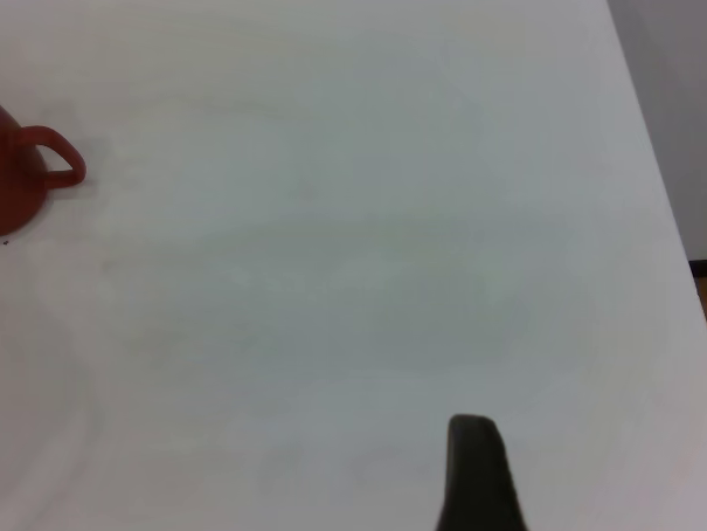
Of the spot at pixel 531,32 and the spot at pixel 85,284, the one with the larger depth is the spot at pixel 531,32.
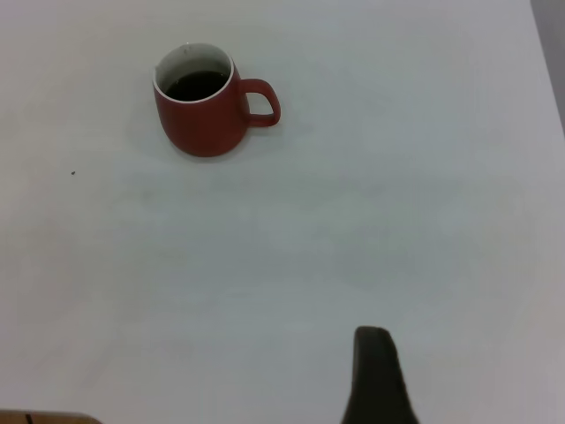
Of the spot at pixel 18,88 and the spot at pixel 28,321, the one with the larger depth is the spot at pixel 18,88.
